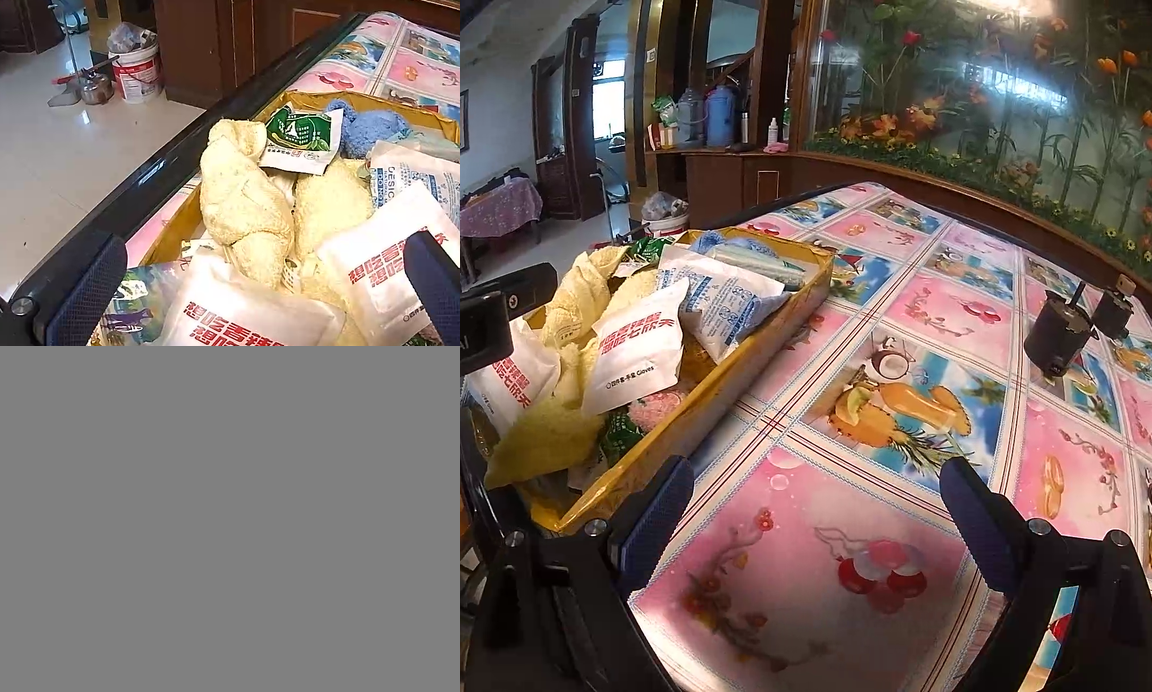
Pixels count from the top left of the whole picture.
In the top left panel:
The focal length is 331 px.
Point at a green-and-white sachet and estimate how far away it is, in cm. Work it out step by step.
Position in the image: (302, 134)
Edges: (266, 132), (340, 144)
Size in the image = sqrt((340 - 266)^2 + (144 - 132)^2) = 75 px
Physical size ≈ 5.5 cm
Depth = focal length * physical size / size in the image = 331 * 5.5 / 75 = 24.3 cm
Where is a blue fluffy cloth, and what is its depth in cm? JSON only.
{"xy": [372, 130], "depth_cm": 25.9}
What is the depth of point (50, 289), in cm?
6.3
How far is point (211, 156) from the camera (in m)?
0.211
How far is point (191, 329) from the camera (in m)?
0.120
